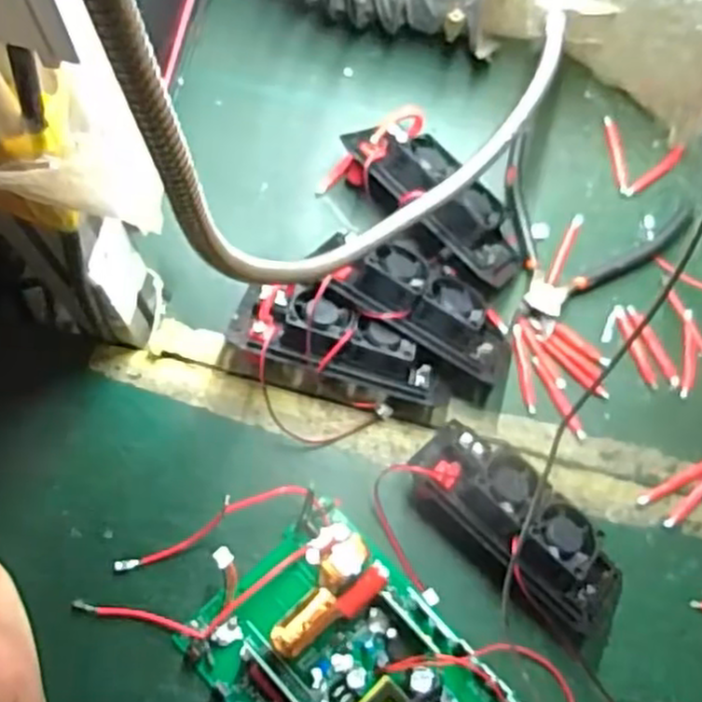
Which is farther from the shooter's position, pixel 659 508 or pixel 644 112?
pixel 644 112

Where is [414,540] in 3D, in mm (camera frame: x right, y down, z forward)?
(40, 122, 477)

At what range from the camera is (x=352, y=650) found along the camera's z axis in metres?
0.45

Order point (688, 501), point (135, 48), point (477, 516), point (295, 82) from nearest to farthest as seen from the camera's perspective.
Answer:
point (135, 48)
point (477, 516)
point (688, 501)
point (295, 82)

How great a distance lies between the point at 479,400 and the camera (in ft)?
1.67

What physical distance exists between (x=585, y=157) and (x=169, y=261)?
1.033 feet

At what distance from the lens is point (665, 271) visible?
1.772 feet

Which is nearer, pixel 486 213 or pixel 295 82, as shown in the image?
pixel 486 213

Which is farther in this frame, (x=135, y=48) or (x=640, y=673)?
(x=640, y=673)

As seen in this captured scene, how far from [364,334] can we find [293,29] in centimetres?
25.8

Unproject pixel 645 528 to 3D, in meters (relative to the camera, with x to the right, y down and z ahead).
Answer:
(0.189, 0.115, 0.490)

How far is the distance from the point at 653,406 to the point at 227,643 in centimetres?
31.9

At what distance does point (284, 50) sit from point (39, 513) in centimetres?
37.8

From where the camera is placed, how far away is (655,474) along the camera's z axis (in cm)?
50.1

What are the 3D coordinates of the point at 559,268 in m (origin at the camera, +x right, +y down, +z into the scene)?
(0.142, -0.055, 0.529)

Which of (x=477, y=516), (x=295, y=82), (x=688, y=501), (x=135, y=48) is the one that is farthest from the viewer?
(x=295, y=82)

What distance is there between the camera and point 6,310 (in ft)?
1.59

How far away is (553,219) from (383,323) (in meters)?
0.16

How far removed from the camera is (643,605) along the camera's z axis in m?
0.48

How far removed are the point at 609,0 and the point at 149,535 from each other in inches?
17.83

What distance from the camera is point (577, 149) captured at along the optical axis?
0.57 meters

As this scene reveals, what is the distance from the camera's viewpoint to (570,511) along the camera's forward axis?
0.46 meters

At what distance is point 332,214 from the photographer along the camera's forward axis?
0.53m
